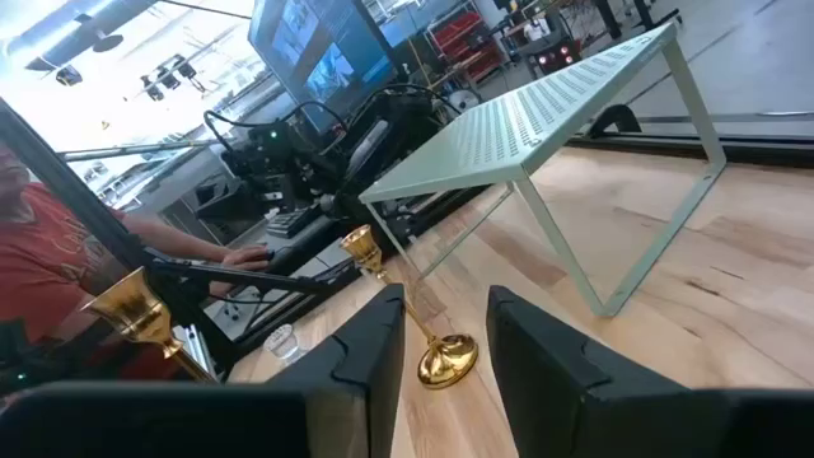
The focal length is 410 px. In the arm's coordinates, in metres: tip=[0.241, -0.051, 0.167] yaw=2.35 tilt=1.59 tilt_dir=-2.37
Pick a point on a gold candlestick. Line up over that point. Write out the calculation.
Gold candlestick: at (450, 356)
Spot straight below the gripper: below the picture
Offset right in the picture ≈ -0.080 m
Offset up in the picture ≈ 0.243 m
Picture right, in the arm's axes = (cos(yaw), sin(yaw)) = (cos(2.35), sin(2.35)) = (-0.703, 0.711)
Picture up, in the arm's axes = (-sin(yaw), cos(yaw)) = (-0.711, -0.703)
Move = offset right * picture right + offset up * picture up = -0.080 * (-0.703, 0.711) + 0.243 * (-0.711, -0.703) = (-0.117, -0.228) m
New position = tip + move = (0.241, -0.051) + (-0.117, -0.228) = (0.124, -0.279) m
Length of the move = sqrt((-0.117)^2 + (-0.228)^2) = 0.256 m
Lined up before the move (within 0.02 m)? 0.256 >= 0.02, so no
